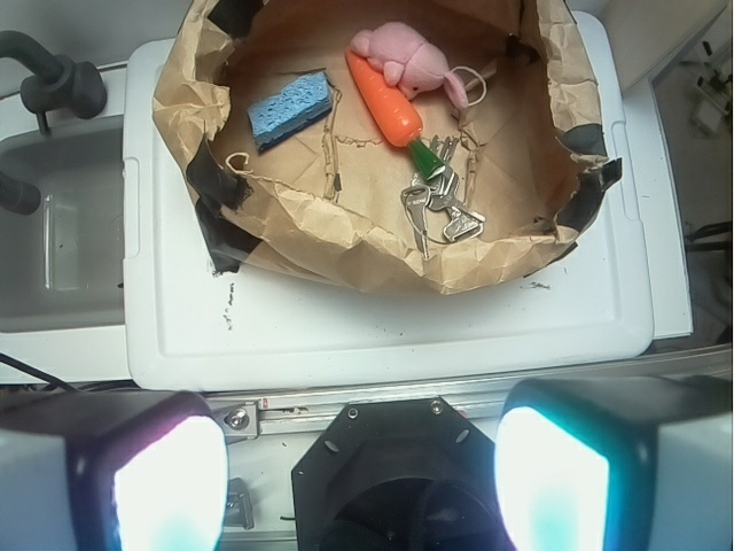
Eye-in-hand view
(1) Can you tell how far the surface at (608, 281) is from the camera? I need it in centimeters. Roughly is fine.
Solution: 29
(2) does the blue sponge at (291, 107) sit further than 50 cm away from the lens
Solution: No
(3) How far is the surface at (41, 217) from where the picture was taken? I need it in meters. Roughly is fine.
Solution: 0.34
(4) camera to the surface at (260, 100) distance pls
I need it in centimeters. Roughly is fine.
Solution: 31
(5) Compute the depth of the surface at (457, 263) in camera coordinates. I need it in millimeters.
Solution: 190
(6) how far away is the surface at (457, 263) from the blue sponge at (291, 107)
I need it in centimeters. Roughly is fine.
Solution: 19
